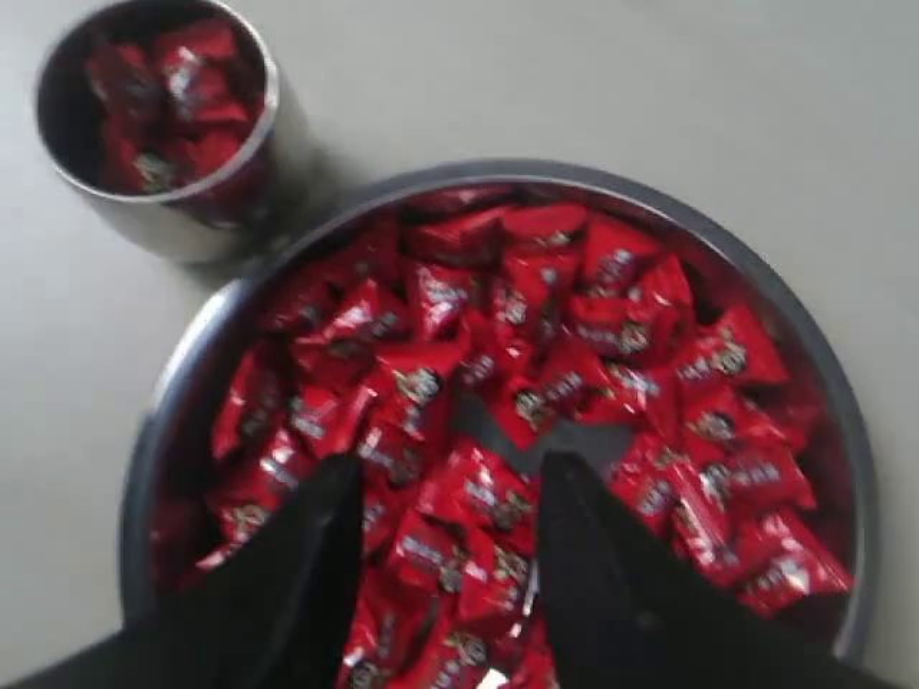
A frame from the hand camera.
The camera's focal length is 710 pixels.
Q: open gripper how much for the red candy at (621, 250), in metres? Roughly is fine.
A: Close to 0.02 m.
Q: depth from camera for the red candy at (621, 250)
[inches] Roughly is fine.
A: Roughly 10 in.
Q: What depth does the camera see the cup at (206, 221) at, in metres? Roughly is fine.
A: Close to 0.21 m.
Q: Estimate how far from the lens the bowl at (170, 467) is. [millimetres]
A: It's about 221 mm away.
